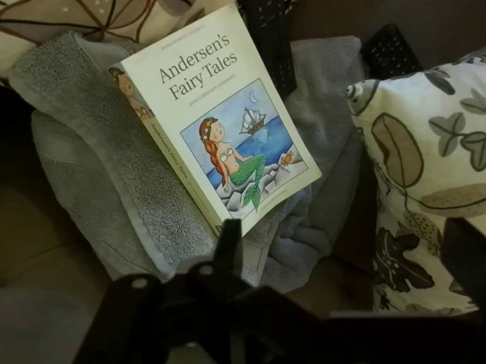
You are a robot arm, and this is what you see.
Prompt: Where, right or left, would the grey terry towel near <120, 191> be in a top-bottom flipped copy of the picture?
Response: Left

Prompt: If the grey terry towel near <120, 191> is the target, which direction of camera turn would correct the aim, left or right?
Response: Left

